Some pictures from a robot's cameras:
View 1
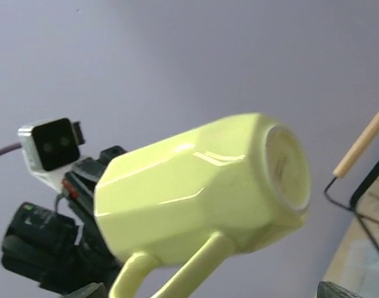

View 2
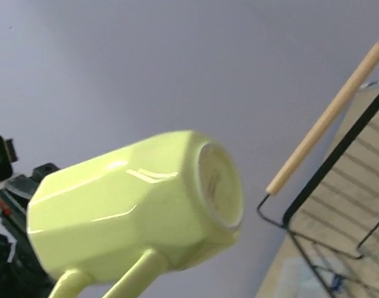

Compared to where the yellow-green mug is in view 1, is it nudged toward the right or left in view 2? Left.
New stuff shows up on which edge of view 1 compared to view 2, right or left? Left.
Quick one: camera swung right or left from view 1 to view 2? Right.
